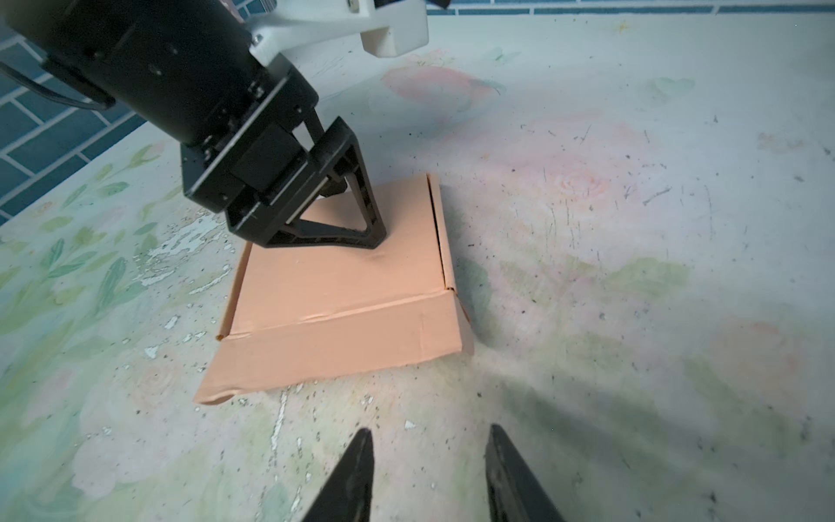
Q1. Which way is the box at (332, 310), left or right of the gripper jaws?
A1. left

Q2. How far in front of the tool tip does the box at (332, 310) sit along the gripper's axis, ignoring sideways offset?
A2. 8.7 cm

